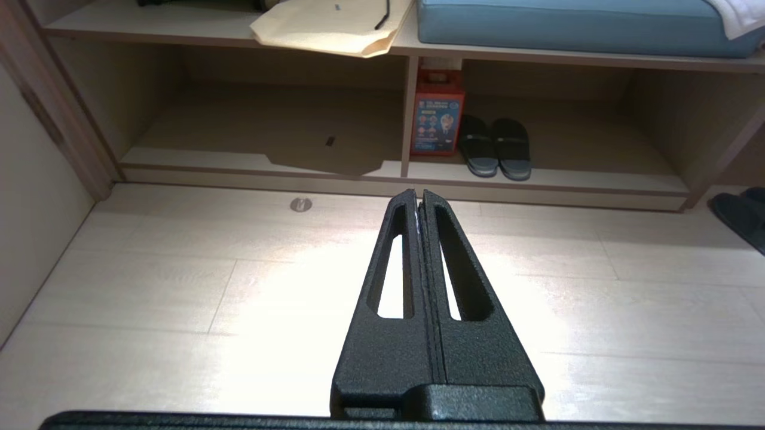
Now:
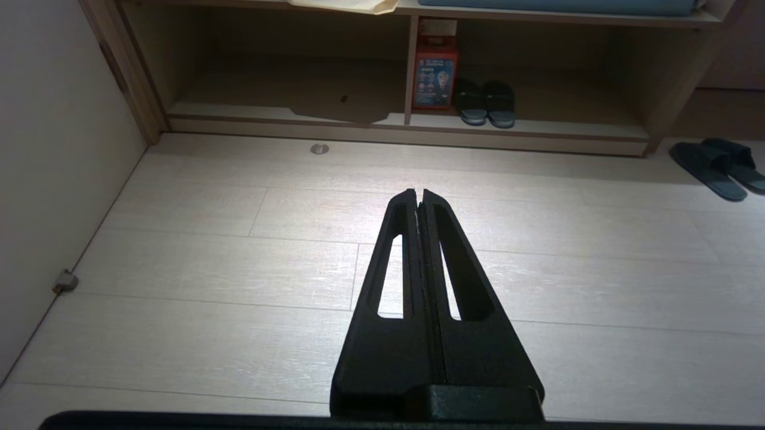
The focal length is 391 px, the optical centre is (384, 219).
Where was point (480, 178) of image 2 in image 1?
[491, 244]
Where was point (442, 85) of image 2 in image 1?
[446, 129]
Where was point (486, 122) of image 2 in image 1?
[498, 172]
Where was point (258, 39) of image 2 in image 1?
[233, 67]
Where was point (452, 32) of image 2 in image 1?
[457, 66]
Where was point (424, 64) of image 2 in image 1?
[425, 106]
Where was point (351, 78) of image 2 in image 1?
[339, 114]
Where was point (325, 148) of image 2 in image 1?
[307, 203]
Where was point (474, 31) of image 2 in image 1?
[480, 60]
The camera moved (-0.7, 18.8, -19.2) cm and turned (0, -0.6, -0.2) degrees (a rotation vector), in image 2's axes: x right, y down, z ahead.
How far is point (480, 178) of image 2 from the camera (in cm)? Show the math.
Match in image 1: (491, 244)
Lens distortion: small
Without the rotation = (491, 244) rotated by (0, 0.6, 0.2) degrees = (495, 244)
Parallax in y = 244 − 178 = 66 px
Pixels from centre = 244 − 219 = 25 px
Depth = (focal length × move down − pixels from centre × move ahead) ÷ parallax = (391 × 18.8 − 25 × (-19.2)) ÷ 66 = (7350.8 − (-480)) ÷ 66 = 7830.8 ÷ 66 = 118.6 cm
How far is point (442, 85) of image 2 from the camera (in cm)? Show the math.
Match in image 1: (446, 129)
Lens distortion: small
Without the rotation = (446, 129) rotated by (0, 0.6, 0.2) degrees = (451, 129)
Parallax in y = 129 − 85 = 44 px
Pixels from centre = 129 − 219 = -90 px
Depth = (focal length × move down − pixels from centre × move ahead) ÷ parallax = (391 × 18.8 − (-90) × (-19.2)) ÷ 44 = (7350.8 − 1728) ÷ 44 = 5622.8 ÷ 44 = 127.8 cm
